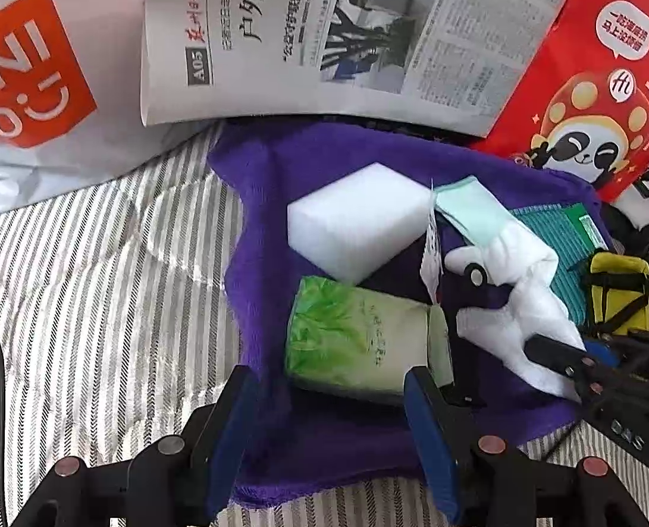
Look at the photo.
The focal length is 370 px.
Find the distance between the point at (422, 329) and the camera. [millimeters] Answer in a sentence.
The point at (422, 329) appears at a camera distance of 179 mm.
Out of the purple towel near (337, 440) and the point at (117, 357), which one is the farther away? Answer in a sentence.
When the purple towel near (337, 440) and the point at (117, 357) are compared by camera distance, the farther is the point at (117, 357).
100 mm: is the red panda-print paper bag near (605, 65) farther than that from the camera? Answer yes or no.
yes
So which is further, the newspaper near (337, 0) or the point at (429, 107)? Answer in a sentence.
Looking at the newspaper near (337, 0) and the point at (429, 107), the one further back is the point at (429, 107).
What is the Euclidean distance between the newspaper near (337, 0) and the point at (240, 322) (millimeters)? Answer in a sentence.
The point at (240, 322) lies at a distance from the newspaper near (337, 0) of about 189 mm.
